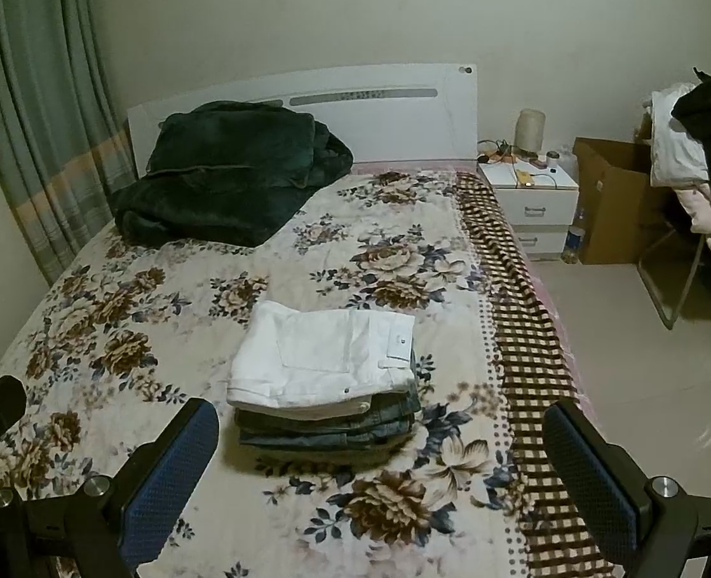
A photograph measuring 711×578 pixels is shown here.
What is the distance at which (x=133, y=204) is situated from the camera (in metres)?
1.32

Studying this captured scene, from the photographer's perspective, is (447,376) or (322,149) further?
(322,149)

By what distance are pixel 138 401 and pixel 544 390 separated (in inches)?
36.71

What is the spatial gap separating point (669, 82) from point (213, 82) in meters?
2.47

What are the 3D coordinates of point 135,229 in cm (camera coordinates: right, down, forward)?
(-85.6, -22.5, 133.7)

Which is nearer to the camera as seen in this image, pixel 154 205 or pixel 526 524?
pixel 526 524

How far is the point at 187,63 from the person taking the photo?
158.5 centimetres

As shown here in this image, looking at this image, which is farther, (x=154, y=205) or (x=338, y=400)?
(x=154, y=205)

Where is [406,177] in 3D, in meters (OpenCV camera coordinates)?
(0.216, -0.477, 1.620)

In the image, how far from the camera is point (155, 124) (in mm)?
1741

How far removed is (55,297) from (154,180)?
0.59 metres

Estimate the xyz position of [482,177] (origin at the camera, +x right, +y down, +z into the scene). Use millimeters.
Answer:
(553, -490, 1614)

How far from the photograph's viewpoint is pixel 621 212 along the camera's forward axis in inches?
62.81

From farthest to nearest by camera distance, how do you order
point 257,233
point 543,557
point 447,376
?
point 257,233, point 447,376, point 543,557

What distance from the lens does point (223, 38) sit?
151.9cm

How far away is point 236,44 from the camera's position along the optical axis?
1.54 m

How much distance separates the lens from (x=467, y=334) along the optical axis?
897 millimetres

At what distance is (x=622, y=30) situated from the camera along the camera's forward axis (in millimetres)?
1315

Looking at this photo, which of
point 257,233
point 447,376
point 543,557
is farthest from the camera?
point 257,233

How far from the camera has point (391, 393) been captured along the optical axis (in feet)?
1.93

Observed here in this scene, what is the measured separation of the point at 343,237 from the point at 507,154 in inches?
41.80

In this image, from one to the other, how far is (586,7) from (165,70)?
212.0 centimetres

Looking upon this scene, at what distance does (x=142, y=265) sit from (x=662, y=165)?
6.938ft
